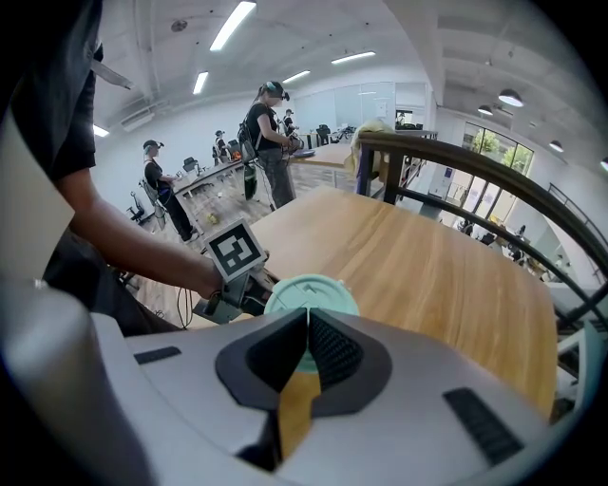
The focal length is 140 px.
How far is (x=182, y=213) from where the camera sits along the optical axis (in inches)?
71.51

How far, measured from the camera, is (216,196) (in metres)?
3.148

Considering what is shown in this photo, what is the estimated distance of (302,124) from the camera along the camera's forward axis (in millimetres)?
4522

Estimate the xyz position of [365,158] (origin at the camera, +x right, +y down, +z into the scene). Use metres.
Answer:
(0.266, -0.395, 0.609)

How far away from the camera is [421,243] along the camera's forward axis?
372 millimetres

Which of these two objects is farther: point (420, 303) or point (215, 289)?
point (420, 303)

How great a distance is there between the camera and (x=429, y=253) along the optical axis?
1.117 feet

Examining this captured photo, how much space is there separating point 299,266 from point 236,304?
0.220 m

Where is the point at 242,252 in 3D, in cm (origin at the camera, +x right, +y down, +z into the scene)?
(-8.5, 1.6, 17.0)

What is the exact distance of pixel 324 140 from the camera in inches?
152.47

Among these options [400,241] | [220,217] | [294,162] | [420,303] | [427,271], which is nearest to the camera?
[420,303]

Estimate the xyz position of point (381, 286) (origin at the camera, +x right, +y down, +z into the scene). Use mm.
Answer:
(165, 107, 303)

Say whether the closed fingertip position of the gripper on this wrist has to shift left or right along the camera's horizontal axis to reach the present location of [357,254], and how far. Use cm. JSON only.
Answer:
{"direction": "right", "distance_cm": 13.7}

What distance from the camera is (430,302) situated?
9.82 inches

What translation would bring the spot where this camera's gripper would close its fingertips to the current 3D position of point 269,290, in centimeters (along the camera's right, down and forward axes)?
(-5.1, 1.9, 8.6)

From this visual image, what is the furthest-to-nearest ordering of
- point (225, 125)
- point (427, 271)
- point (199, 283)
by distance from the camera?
1. point (225, 125)
2. point (427, 271)
3. point (199, 283)

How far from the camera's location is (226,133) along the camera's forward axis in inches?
148.75

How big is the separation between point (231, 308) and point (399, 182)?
0.727 meters

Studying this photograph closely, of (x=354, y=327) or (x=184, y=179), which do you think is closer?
(x=354, y=327)

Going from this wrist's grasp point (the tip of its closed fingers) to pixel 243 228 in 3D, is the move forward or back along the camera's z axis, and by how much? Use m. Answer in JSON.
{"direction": "forward", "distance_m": 0.068}

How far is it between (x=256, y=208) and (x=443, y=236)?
8.175 feet

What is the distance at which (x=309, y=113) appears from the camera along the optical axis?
4122 mm

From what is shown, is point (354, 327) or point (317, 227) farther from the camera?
point (317, 227)

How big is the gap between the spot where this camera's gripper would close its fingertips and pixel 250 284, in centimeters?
10.5

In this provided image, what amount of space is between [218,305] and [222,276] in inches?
1.69

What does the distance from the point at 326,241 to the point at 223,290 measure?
1.041 feet

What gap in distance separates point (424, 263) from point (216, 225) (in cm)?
267.6
